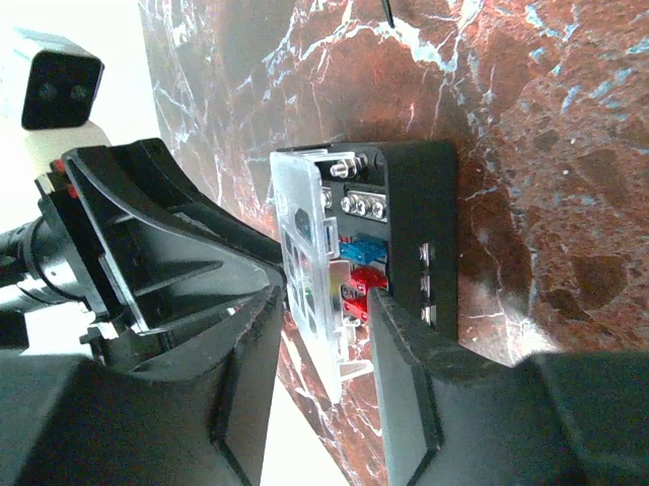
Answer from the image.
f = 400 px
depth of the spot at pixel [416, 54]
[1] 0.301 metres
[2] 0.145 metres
[2]
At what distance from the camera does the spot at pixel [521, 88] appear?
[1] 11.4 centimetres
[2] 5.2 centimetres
[1]
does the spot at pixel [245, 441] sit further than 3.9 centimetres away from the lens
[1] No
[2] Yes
[2]
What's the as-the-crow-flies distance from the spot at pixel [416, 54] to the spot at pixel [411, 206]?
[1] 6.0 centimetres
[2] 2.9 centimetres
[1]
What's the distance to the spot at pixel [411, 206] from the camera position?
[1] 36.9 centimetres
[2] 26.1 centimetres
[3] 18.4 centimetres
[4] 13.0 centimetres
[4]
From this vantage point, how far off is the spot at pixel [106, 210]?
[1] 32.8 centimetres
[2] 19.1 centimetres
[2]
